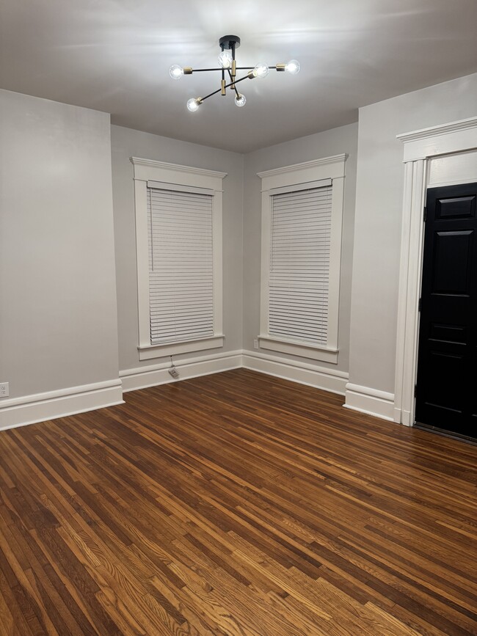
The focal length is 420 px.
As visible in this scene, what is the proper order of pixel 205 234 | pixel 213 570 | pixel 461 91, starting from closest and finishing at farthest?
pixel 213 570 → pixel 461 91 → pixel 205 234

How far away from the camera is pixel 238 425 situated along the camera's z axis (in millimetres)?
3928

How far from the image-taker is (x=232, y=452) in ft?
11.0

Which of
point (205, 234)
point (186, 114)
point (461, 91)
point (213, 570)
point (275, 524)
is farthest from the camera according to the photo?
point (205, 234)

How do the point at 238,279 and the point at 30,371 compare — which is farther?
the point at 238,279

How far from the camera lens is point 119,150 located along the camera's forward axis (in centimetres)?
466

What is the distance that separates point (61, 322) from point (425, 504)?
3408 mm

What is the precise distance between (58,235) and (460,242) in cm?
359

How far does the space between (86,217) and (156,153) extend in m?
1.33

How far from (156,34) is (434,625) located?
3.52 metres

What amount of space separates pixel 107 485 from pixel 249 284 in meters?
3.69

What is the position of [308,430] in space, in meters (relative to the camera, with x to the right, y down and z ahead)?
(0.63, 1.01, 3.81)

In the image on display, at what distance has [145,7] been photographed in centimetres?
244

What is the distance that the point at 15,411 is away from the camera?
3.86 meters

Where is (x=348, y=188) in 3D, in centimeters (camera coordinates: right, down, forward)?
(120, -142, 464)

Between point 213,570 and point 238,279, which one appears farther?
point 238,279

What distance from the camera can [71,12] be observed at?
2.47m

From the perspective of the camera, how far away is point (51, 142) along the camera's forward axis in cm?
390

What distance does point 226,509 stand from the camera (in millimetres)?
2570

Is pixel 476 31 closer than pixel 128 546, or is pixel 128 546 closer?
pixel 128 546

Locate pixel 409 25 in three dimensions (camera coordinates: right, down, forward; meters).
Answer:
(1.06, -1.81, 2.62)

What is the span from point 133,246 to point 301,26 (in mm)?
2894

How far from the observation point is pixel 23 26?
2.62m
